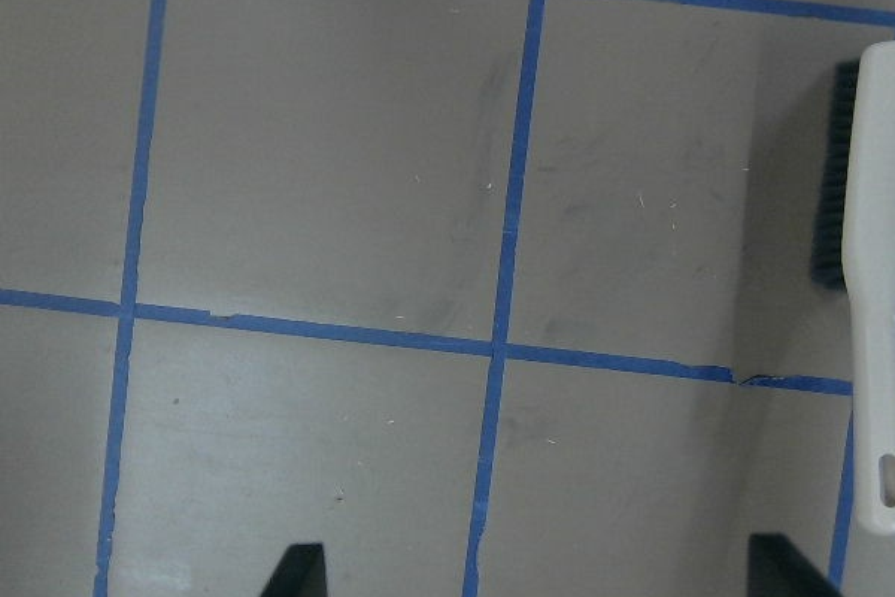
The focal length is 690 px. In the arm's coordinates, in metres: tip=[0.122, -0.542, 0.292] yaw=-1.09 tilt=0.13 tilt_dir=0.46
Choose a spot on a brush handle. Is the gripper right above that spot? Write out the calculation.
Brush handle: at (892, 70)
Where the gripper would land: (502, 407)
Gap right in the picture: about 0.224 m
Gap up in the picture: about 0.193 m
Picture right, in the arm's axes = (cos(yaw), sin(yaw)) = (cos(-1.09), sin(-1.09)) = (0.462, -0.887)
Picture up, in the arm's axes = (-sin(yaw), cos(yaw)) = (0.887, 0.462)
Move = gap right * picture right + gap up * picture up = 0.224 * (0.462, -0.887) + 0.193 * (0.887, 0.462) = (0.275, -0.110) m
Target = tip + move = (0.122, -0.542) + (0.275, -0.110) = (0.397, -0.652) m
Length of the move = sqrt(0.275^2 + (-0.110)^2) = 0.296 m
Lined up (within 0.02 m)? 0.296 >= 0.02, so no
